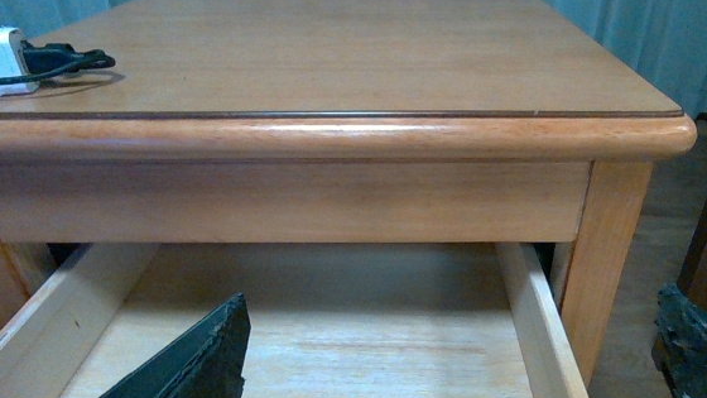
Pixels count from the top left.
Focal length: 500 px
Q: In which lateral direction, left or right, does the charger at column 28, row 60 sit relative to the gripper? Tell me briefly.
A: Left, no doubt.
